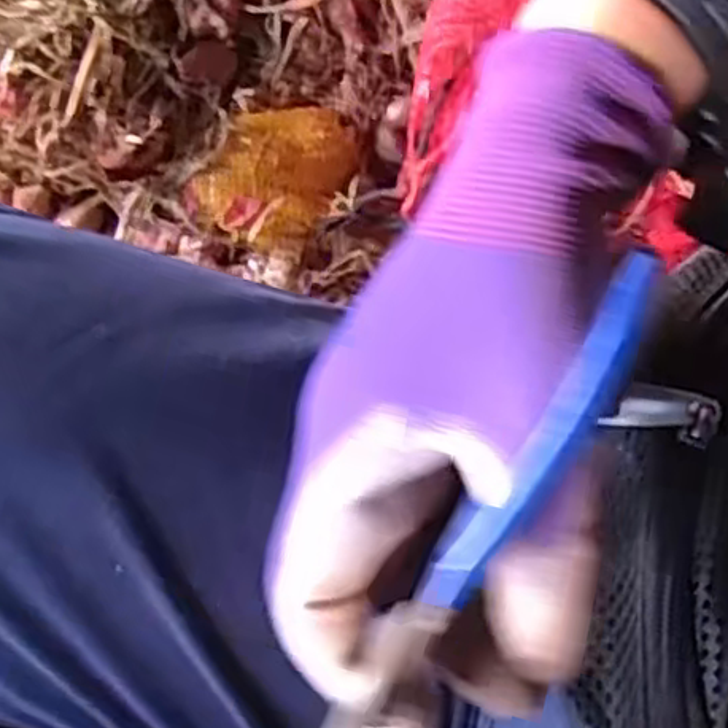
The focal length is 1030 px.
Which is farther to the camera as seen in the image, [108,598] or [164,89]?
[164,89]

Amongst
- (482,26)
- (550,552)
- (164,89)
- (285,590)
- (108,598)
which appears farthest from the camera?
(164,89)

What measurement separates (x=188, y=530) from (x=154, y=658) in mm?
45

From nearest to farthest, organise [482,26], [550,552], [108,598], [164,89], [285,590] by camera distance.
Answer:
[550,552]
[285,590]
[108,598]
[482,26]
[164,89]

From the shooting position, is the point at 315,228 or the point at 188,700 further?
the point at 315,228

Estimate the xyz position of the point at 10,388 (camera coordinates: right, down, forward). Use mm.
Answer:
(-102, 7, 300)

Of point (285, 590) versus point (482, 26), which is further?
point (482, 26)

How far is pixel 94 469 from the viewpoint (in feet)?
1.00

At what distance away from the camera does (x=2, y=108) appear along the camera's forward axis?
0.69 meters

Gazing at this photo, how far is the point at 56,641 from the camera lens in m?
0.33

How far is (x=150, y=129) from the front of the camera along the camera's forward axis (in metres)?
0.70

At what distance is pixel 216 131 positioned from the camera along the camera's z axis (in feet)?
2.41

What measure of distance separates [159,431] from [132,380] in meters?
0.02

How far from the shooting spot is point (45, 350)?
309 mm

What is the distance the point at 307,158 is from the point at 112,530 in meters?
0.46

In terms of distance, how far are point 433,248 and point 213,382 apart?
0.371 ft

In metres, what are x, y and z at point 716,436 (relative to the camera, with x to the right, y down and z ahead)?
(0.091, 0.019, 0.263)

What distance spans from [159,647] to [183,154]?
474 millimetres

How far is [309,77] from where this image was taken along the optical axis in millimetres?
747

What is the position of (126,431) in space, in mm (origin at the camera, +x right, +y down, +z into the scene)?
(-71, 20, 311)

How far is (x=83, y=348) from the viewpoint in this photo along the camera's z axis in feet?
1.02

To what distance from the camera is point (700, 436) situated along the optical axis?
0.26 meters

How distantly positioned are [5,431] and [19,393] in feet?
0.04
